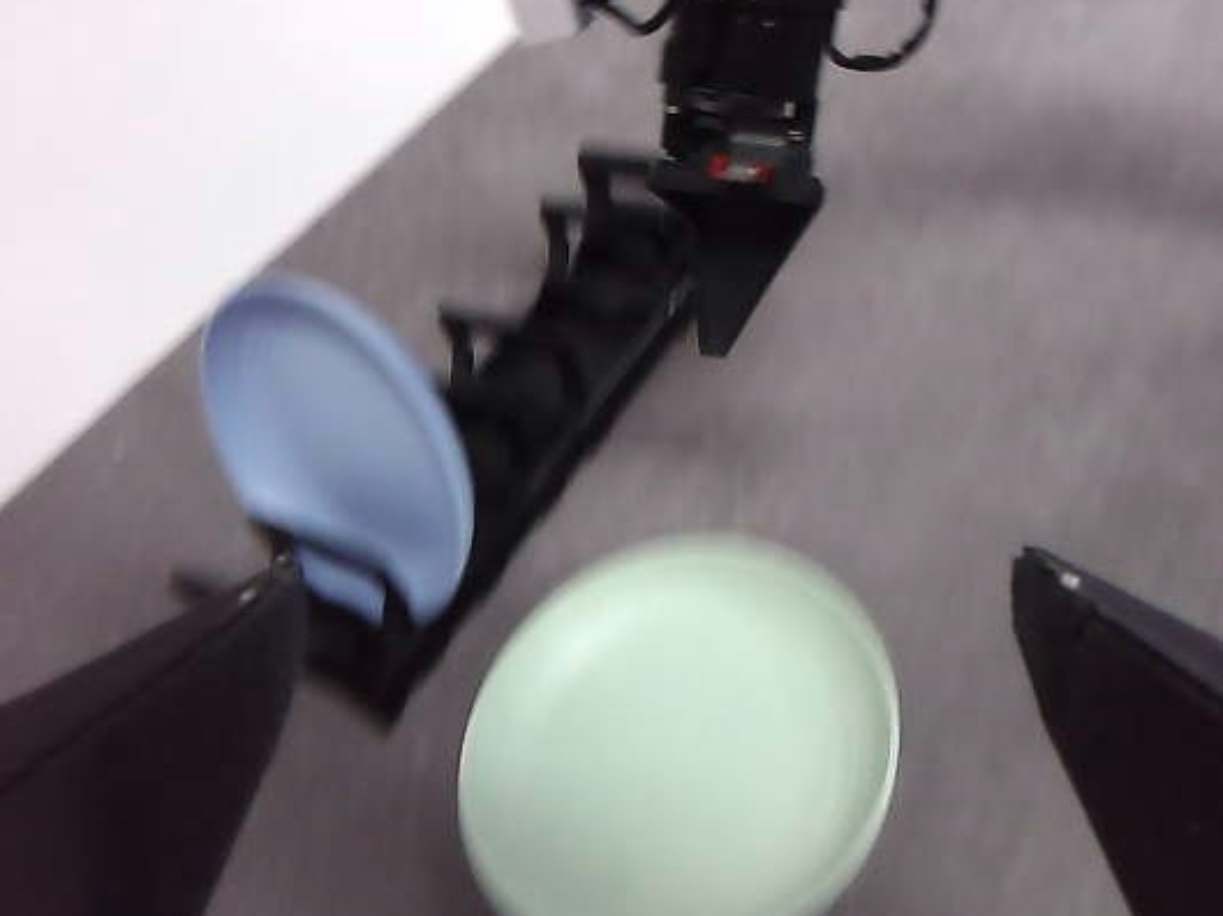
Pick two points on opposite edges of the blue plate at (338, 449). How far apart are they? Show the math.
Physical span ≈ 19.4 cm
Edges: (223, 308), (457, 585)
Span in pixels = √((457 - 223)² + (585 - 308)²) = 363 px
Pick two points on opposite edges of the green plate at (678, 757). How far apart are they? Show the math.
Physical span ≈ 20.0 cm
Edges: (468, 733), (898, 733)
Span in pixels = 898 - 468 = 430 px
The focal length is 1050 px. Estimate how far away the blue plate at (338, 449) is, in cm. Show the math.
Depth = focal length × physical span / span in pixels = 1050 × 19.4 / 363 = 56.1 cm
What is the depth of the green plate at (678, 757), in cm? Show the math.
Depth = focal length × physical span / span in pixels = 1050 × 20.0 / 430 = 48.8 cm
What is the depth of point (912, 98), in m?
0.813
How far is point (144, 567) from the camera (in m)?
0.671
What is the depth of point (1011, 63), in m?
0.809
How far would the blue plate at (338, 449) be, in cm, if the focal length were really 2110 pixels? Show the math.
Depth = focal length × physical span / span in pixels = 2110 × 19.4 / 363 = 112.8 cm
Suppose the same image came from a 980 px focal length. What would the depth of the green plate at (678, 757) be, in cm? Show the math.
Depth = focal length × physical span / span in pixels = 980 × 20.0 / 430 = 45.6 cm
